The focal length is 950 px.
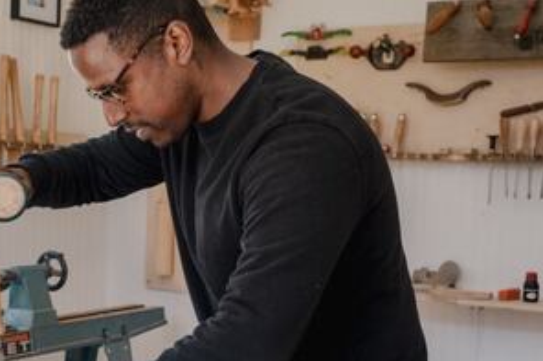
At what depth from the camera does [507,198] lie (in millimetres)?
3936

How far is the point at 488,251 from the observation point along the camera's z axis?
13.0 feet

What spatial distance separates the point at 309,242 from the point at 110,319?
7.14ft

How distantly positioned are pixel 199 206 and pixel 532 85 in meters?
2.58

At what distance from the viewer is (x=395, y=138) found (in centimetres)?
409

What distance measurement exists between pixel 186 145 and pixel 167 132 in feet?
0.30

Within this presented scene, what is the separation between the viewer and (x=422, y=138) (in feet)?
13.3

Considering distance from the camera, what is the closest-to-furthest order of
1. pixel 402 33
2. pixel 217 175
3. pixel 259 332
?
pixel 259 332
pixel 217 175
pixel 402 33

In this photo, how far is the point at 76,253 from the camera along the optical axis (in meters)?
4.66

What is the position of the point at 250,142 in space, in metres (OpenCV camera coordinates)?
(-0.03, -0.06, 1.46)

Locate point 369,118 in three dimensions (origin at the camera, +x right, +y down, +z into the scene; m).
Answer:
(0.41, -0.26, 4.16)

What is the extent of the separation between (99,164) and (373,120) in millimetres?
2326

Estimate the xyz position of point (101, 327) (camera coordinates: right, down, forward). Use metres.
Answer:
(-0.60, 0.52, 3.32)

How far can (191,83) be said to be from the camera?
1.54m

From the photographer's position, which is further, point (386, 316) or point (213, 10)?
point (213, 10)

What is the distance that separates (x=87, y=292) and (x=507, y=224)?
2083 mm

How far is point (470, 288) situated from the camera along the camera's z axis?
4003 millimetres

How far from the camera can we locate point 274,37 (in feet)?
14.7

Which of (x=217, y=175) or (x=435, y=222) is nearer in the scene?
(x=217, y=175)

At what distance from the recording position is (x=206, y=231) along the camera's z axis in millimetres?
1569

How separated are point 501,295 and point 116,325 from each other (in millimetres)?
1494

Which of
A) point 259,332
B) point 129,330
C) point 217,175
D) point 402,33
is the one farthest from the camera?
point 402,33

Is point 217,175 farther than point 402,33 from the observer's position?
No
